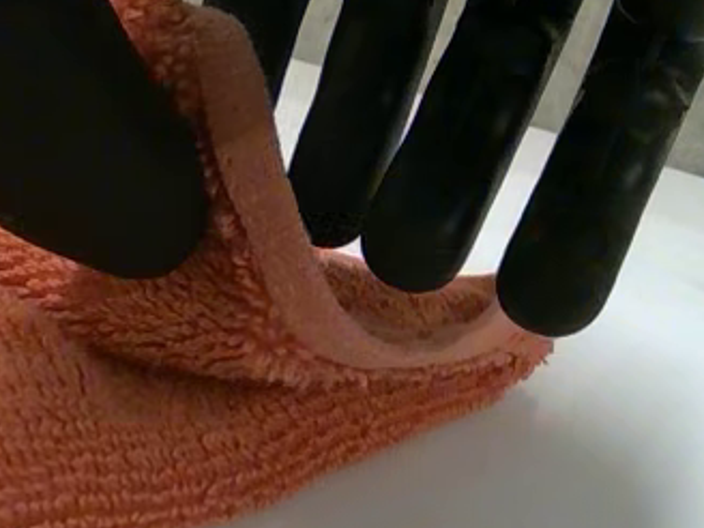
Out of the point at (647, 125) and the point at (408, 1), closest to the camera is the point at (647, 125).
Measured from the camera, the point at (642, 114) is 12.5 cm away.
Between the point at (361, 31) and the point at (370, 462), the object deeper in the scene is the point at (370, 462).
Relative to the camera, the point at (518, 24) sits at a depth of 13.5 cm.
